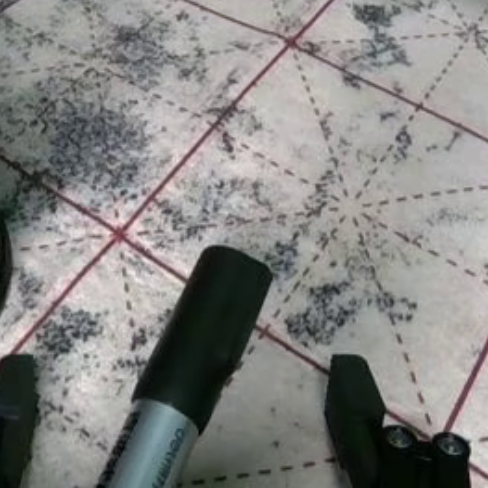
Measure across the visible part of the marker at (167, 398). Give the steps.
Actual span ~ 1.8 cm
Edge pixels: (138, 384), (208, 418)
Apparent span = sqrt((208 - 138)**2 + (418 - 384)**2) = 78 px
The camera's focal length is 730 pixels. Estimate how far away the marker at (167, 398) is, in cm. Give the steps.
Depth = focal length * actual span / apparent span = 730 * 1.8 / 78 = 16.8 cm
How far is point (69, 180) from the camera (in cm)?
22.5
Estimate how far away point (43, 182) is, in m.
0.23
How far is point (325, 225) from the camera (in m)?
0.21
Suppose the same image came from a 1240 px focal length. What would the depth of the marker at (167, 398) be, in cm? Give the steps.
Depth = focal length * actual span / apparent span = 1240 * 1.8 / 78 = 28.6 cm
